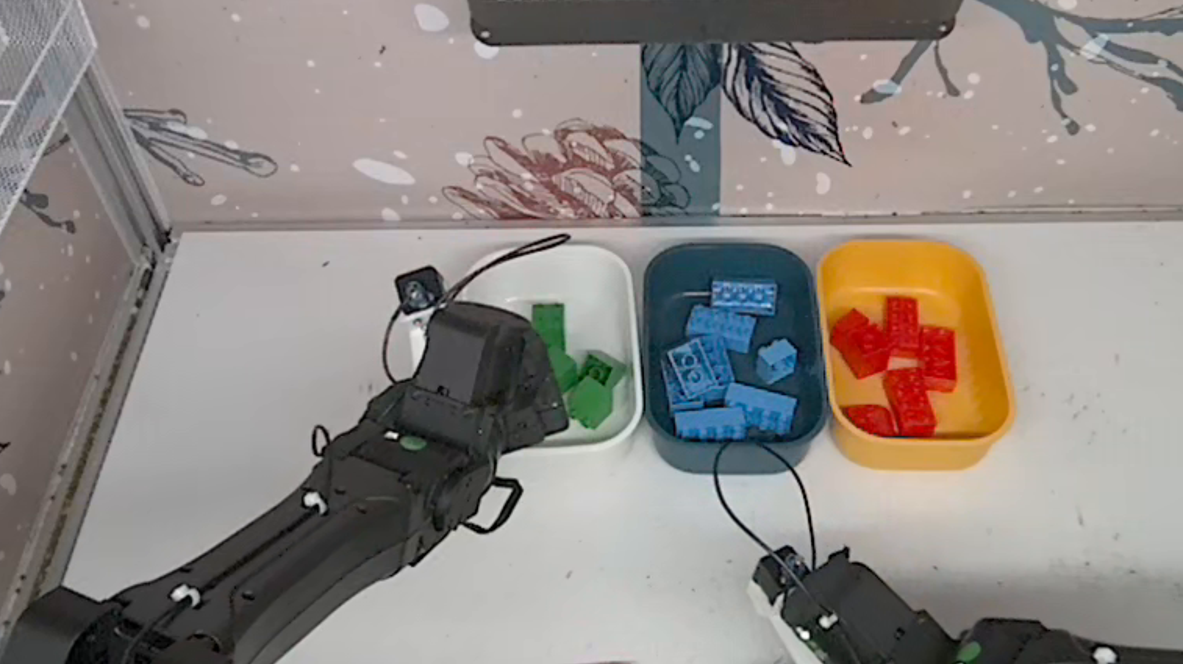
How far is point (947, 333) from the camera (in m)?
1.124
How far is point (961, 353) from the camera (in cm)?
110.1
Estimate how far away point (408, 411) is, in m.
0.710
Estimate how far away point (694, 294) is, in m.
1.153
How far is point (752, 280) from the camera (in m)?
1.153
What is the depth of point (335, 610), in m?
0.580
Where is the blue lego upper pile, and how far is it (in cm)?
(761, 299), 115.1 cm
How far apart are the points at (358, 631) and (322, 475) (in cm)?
37.1
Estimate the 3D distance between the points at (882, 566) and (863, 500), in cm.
7.1
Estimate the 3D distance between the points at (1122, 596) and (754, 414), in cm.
34.8
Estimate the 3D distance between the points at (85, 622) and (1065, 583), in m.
0.783
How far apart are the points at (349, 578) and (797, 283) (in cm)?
63.1
